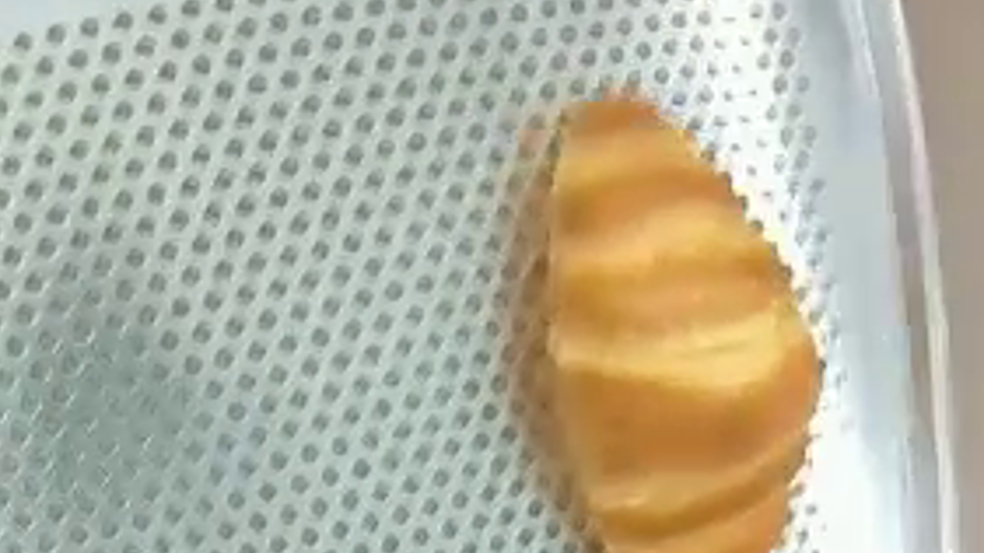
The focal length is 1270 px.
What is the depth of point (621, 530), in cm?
30.9
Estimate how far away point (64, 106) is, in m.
0.289
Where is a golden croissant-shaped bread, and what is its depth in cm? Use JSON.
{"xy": [684, 358], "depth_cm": 28.1}
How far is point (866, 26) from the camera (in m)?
0.324
